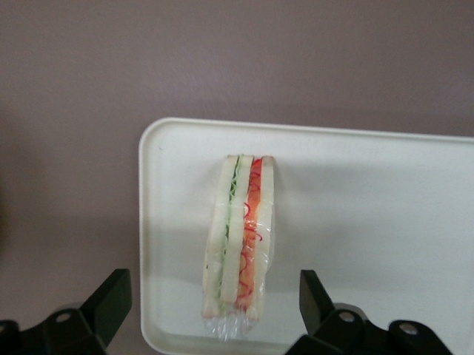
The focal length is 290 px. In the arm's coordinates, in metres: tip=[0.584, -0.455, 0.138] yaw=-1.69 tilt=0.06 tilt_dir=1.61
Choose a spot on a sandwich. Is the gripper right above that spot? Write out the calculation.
Sandwich: pixel (238, 237)
Spot straight below the gripper: (227, 236)
Gap right in the picture: about 0.009 m
Gap up in the picture: about 0.000 m
Picture right, in the arm's axes = (cos(yaw), sin(yaw)) = (cos(-1.69), sin(-1.69)) = (-0.119, -0.993)
Picture up, in the arm's axes = (-sin(yaw), cos(yaw)) = (0.993, -0.119)
Move = gap right * picture right + gap up * picture up = 0.009 * (-0.119, -0.993) + 0.000 * (0.993, -0.119) = (-0.001, -0.009) m
New position = tip + move = (0.584, -0.455) + (-0.001, -0.009) = (0.583, -0.464) m
Distance to move = sqrt((-0.001)^2 + (-0.009)^2) = 0.009 m
Lined up (within 0.02 m)? 0.009 < 0.02, so yes
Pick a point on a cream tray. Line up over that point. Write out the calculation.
Cream tray: pixel (369, 222)
Spot straight below the gripper: (227, 236)
Gap right in the picture: about 0.140 m
Gap up in the picture: about -0.014 m, ignoring height (the point only appears above the landing spot because of the viewpoint)
Picture right, in the arm's axes = (cos(yaw), sin(yaw)) = (cos(-1.69), sin(-1.69)) = (-0.119, -0.993)
Picture up, in the arm's axes = (-sin(yaw), cos(yaw)) = (0.993, -0.119)
Move = gap right * picture right + gap up * picture up = 0.140 * (-0.119, -0.993) + (-0.014) * (0.993, -0.119) = (-0.031, -0.137) m
New position = tip + move = (0.584, -0.455) + (-0.031, -0.137) = (0.553, -0.592) m
Distance to move = sqrt((-0.031)^2 + (-0.137)^2) = 0.140 m
Lined up before moving (within 0.02 m)? 0.140 >= 0.02, so no
